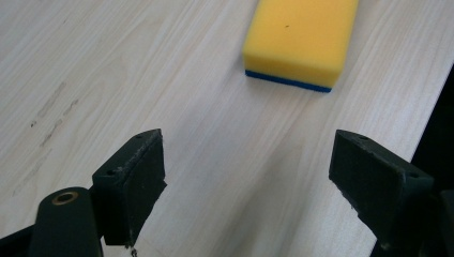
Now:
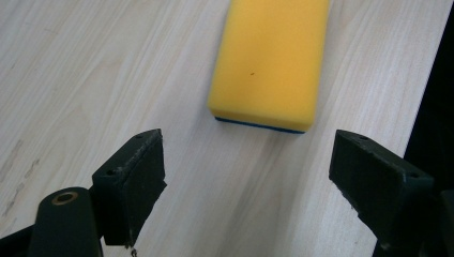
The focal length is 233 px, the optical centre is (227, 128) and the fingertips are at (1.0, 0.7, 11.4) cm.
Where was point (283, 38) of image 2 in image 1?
out of view
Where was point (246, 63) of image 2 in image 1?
[282, 17]
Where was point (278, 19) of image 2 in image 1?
out of view
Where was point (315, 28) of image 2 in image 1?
out of view
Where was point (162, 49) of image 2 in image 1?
[201, 13]
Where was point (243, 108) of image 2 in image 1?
[276, 55]
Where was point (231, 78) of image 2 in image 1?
[267, 29]
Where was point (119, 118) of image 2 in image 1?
[155, 69]
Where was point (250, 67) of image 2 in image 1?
[285, 20]
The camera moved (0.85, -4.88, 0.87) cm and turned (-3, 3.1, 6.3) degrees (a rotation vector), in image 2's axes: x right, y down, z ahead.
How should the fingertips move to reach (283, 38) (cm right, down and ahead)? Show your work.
Match in image 1: out of view, so can't triangulate
Depth ≈ 15.5 cm
Right of the camera = (x − centre x) × depth / focal length = (283 − 227) × 15.5 / 233 = 3.7 cm
Down from the camera = (y − centre y) × depth / focal length = (38 − 128) × 15.5 / 233 = -6.0 cm
Offset = (right, down, depth) − fingertips = (3.7, -6.0, 15.5) − (1.0, 0.7, 11.4) = (2.7, -6.7, 4.1) cm
Is that point where the fingertips would close? no
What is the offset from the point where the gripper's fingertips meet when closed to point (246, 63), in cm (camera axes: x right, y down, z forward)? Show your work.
Match in image 1: (282, 17)
Lens distortion: small
With the camera's turn undone = (282, 17) rotated by (3, -3.1, -6.3) degrees = (257, -2)
Parallax in y = -2 − 63 = -65 px
Pixels from centre = -2 − 128 = -130 px
Depth = (focal length × move down − pixels from centre × move ahead) / parallax = (233 × (-4.88) − (-130) × 0.87) / (-65) = (-1137.04 − (-113.1)) / (-65) = -1023.94 / (-65) = 15.8 cm
Right of the camera = (x − centre x) × depth / focal length = (246 − 227) × 15.8 / 233 = 1.3 cm
Down from the camera = (y − centre y) × depth / focal length = (63 − 128) × 15.8 / 233 = -4.4 cm
Offset = (right, down, depth) − fingertips = (1.3, -4.4, 15.8) − (1.0, 0.7, 11.4) = (0.3, -5.1, 4.4) cm
Is that point where the fingertips would close? no
